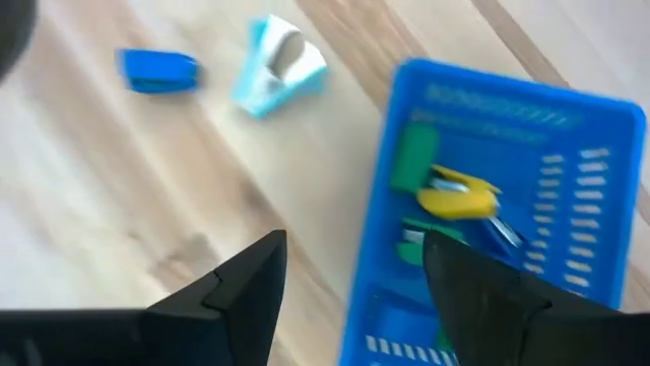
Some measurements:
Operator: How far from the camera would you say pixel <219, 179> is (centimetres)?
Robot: I'd estimate 19.9 cm.
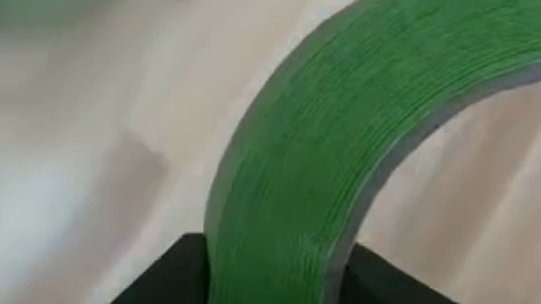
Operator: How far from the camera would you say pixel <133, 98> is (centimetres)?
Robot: I'd estimate 25.5 cm.
